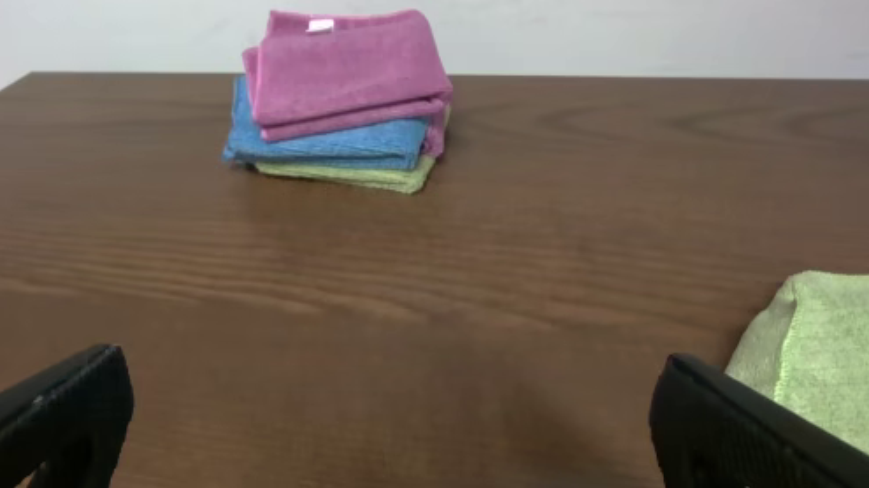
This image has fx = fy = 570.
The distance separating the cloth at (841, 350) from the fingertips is 298 millimeters.
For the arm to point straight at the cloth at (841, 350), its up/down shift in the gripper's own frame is 129 millimeters down.
